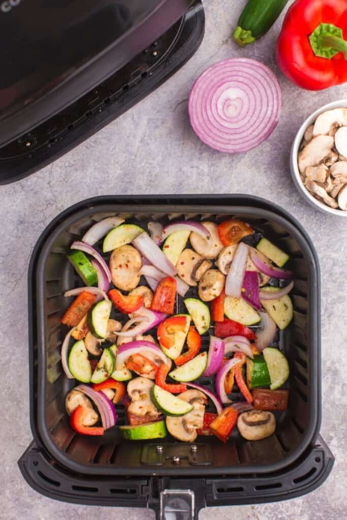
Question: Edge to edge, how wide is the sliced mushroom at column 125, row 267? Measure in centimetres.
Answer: 2.8

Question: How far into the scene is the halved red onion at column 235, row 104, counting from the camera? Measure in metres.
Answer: 0.682

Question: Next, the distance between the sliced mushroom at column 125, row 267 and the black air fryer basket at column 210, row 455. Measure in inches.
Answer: 7.0

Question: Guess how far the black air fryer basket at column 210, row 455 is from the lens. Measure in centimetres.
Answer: 66.4

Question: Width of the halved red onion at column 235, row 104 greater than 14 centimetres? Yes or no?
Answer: No

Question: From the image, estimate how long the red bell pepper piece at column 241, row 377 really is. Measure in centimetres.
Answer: 4.5

